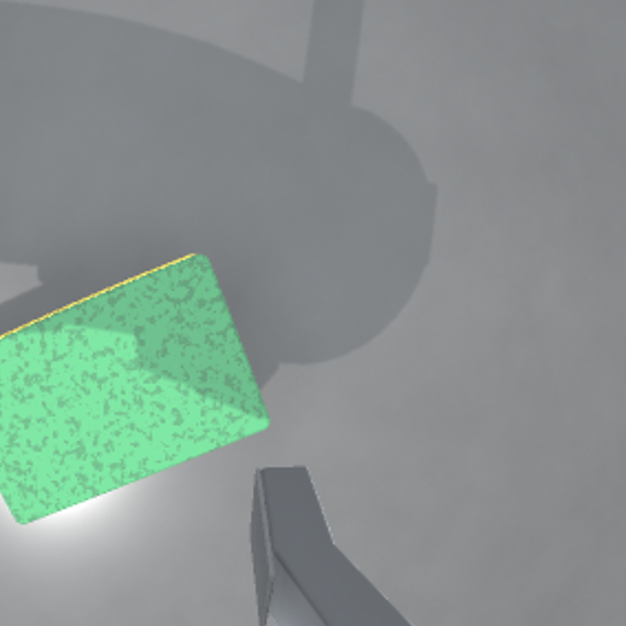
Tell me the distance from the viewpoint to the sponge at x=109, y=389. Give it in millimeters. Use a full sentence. The sponge at x=109, y=389 appears at a camera distance of 202 millimeters.
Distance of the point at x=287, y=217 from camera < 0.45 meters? yes
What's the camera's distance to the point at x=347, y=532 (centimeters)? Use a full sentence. The estimated depth of the point at x=347, y=532 from the camera is 27.8 centimeters.
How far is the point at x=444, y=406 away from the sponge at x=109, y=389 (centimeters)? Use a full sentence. Between the point at x=444, y=406 and the sponge at x=109, y=389, the distance is 16.2 centimeters.
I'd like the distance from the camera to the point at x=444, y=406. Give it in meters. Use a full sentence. Measured from the camera, the point at x=444, y=406 is 0.284 meters away.
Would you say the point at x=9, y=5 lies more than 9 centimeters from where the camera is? yes
